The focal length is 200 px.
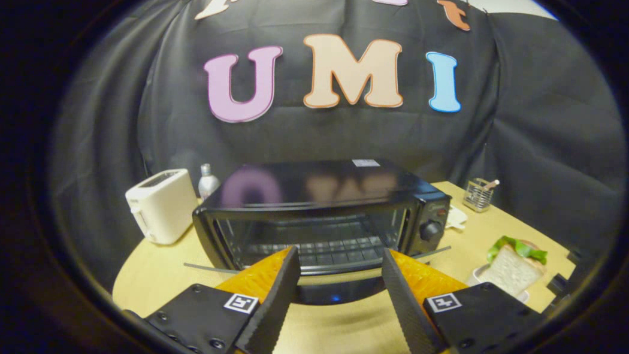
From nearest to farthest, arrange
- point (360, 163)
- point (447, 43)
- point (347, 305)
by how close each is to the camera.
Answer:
point (347, 305), point (360, 163), point (447, 43)

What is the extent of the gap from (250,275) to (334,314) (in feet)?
0.722

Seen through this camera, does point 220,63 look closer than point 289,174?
No

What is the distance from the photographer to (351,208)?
0.209 meters

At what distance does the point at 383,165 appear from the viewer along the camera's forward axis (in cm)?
36.5

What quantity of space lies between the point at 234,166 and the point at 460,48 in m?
1.163

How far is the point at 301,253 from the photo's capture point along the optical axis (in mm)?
328

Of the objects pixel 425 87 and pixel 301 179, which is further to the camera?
pixel 425 87

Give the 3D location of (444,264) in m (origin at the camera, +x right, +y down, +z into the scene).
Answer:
(0.251, 0.207, 0.293)

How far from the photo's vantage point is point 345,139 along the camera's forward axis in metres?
0.667

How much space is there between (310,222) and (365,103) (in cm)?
48.6

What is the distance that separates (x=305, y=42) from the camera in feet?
1.708

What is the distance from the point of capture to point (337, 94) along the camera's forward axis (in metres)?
0.602

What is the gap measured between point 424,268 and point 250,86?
0.713m

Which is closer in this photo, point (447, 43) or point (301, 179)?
point (301, 179)

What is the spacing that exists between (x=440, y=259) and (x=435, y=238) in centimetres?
14.9

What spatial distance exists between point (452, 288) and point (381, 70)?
0.728 m

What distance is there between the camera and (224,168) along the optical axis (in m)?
0.696

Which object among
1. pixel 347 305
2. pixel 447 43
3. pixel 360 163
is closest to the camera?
pixel 347 305

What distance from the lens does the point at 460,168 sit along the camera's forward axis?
73.6 cm

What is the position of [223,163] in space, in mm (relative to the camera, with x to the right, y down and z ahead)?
(-348, -58, 690)

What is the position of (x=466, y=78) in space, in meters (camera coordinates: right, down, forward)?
(0.659, -0.521, 0.568)

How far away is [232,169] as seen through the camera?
699mm
